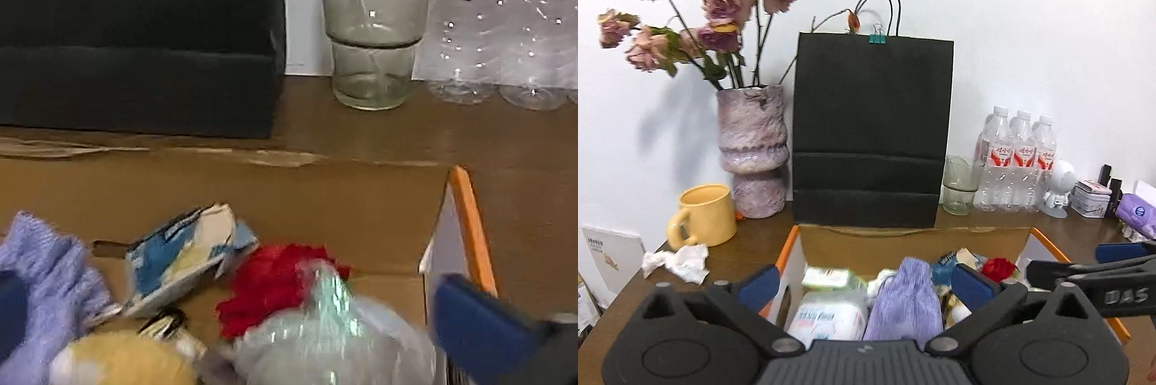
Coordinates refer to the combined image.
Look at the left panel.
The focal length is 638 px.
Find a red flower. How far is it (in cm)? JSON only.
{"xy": [275, 281], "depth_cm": 26.3}
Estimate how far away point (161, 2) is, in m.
0.43
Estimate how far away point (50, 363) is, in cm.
24.7
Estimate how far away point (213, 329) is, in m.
0.28
